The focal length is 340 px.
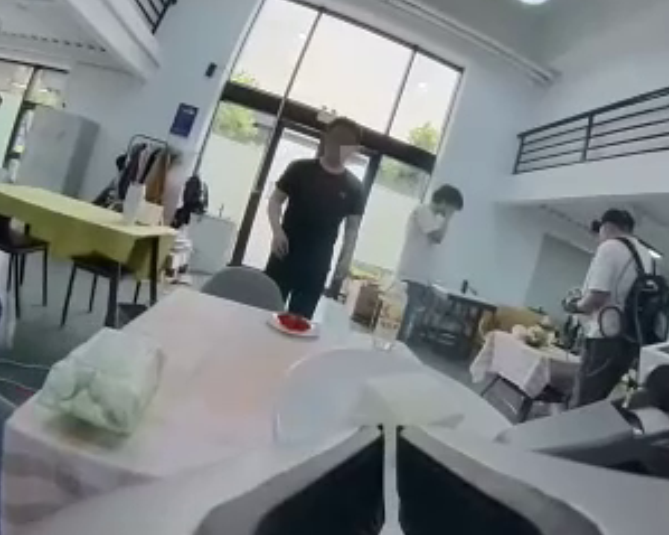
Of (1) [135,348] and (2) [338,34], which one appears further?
(2) [338,34]

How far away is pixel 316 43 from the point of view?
14.651 feet

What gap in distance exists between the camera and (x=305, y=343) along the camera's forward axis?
2.587ft

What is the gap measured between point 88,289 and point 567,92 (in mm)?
6198

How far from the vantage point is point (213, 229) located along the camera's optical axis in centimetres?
436.5

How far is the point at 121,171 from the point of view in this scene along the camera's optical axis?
378.9cm

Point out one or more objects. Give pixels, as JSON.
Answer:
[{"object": "plate", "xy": [350, 395]}]

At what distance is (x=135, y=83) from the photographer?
13.079ft

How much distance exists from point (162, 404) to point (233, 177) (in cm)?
460.5

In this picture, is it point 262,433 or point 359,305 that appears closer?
point 262,433

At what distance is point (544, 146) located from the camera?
4257 mm

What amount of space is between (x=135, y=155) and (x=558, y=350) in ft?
15.816

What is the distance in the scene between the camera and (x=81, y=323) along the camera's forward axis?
211.1 cm

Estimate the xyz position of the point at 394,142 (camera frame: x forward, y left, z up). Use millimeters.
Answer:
(4793, -867, 1880)

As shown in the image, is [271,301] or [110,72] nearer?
[271,301]

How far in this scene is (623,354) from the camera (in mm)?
1215

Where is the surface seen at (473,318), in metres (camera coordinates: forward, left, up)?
(3.933, -1.714, -0.652)

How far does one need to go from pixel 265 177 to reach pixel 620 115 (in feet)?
15.523
